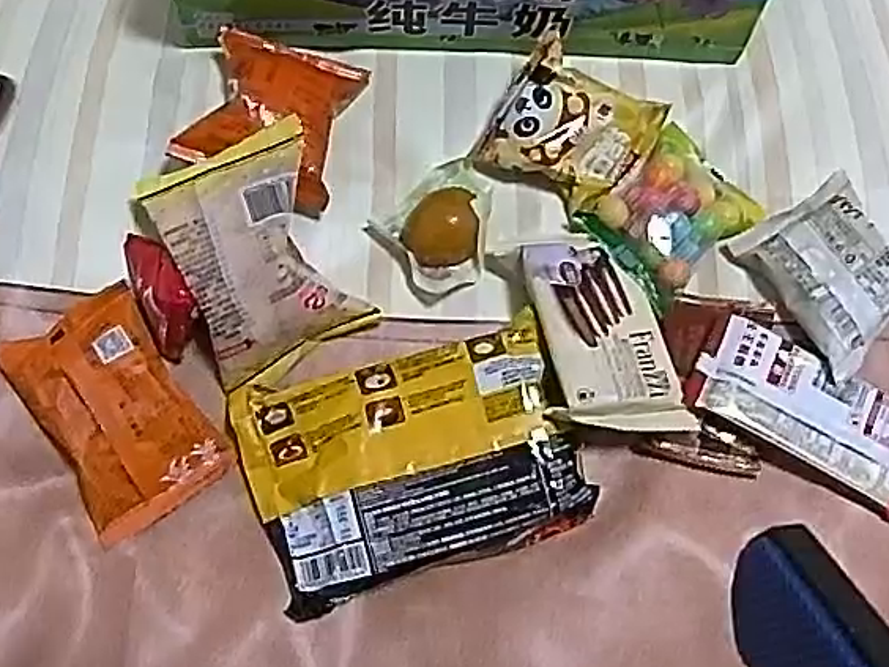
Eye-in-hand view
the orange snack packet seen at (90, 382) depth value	42.8 centimetres
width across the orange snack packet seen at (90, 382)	6.3 centimetres
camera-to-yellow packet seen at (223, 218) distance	43.6 centimetres
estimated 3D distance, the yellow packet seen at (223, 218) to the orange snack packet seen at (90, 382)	9.6 centimetres
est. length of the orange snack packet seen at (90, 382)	10.3 centimetres
